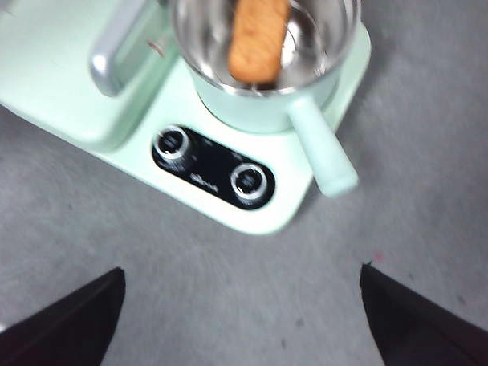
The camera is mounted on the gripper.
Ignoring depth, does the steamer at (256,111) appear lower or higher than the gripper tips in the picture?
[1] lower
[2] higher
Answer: [2]
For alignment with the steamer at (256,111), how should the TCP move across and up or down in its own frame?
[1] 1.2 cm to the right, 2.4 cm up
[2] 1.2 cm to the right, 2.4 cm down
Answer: [1]
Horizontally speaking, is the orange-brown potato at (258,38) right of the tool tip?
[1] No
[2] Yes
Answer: [2]
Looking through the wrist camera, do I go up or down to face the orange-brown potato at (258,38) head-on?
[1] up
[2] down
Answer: [1]
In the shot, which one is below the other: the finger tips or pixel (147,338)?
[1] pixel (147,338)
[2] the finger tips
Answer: [1]
